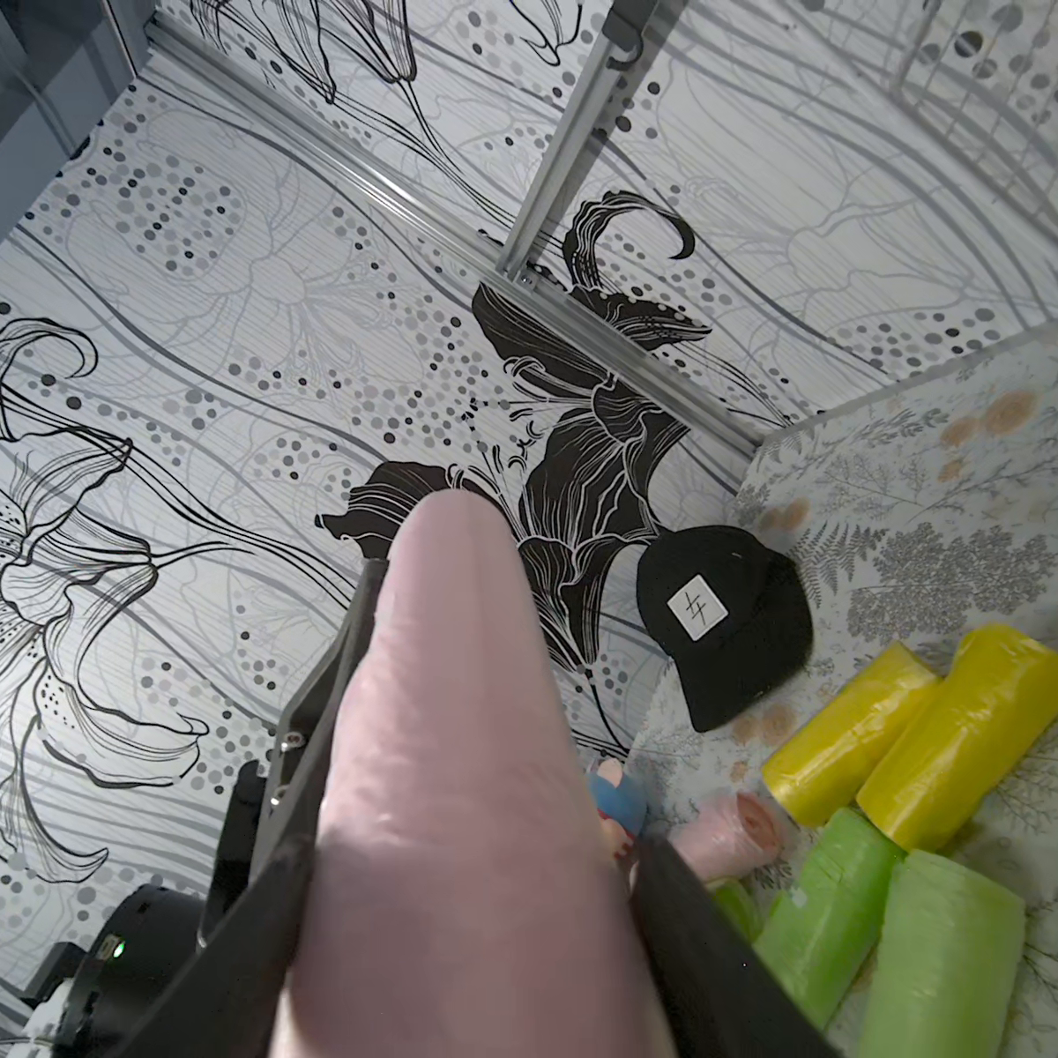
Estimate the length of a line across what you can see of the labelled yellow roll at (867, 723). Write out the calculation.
Actual size ≈ 13.4 cm
Endpoints: (783, 806), (926, 667)
Size in the image = √((926 − 783)² + (806 − 667)²) = 199 px
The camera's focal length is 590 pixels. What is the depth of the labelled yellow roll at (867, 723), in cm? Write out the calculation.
Depth = focal length × actual size ÷ size in the image = 590 × 13.4 ÷ 199 = 39.7 cm
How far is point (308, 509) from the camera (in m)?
0.742
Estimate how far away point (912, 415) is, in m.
0.578
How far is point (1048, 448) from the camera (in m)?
0.430
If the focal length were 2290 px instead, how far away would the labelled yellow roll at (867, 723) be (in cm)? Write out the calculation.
Depth = focal length × actual size ÷ size in the image = 2290 × 13.4 ÷ 199 = 154.2 cm
